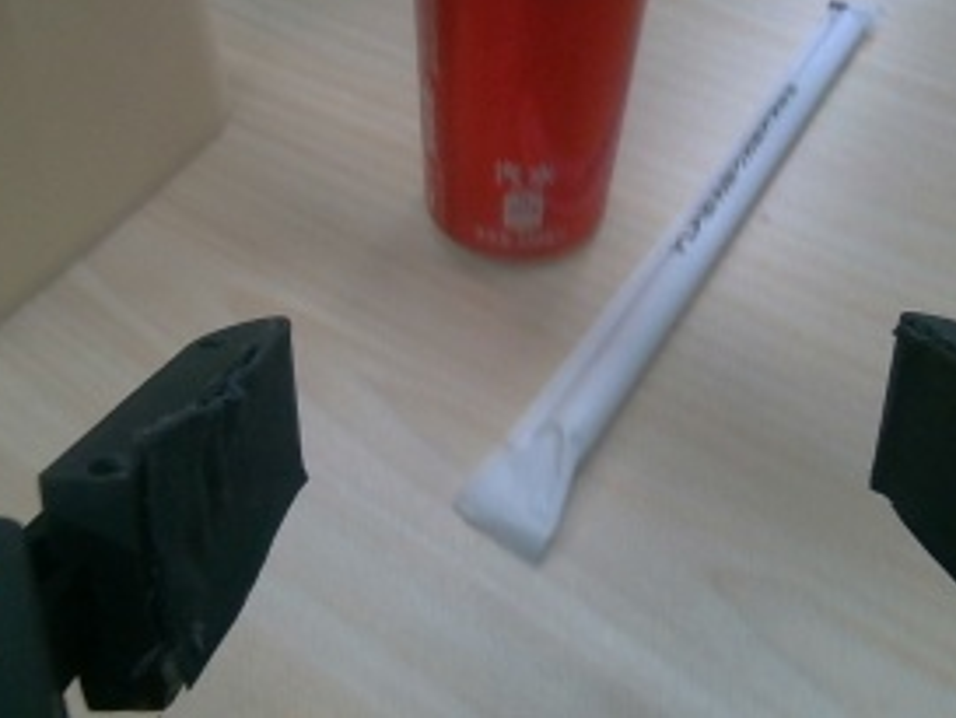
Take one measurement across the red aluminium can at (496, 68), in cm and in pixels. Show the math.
Actual size ~ 5.1 cm
Edge pixels: (421, 68), (632, 68)
Size in the image = 632 - 421 = 211 px
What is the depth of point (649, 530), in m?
0.18
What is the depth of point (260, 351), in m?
0.09
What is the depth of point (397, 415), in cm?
19.5
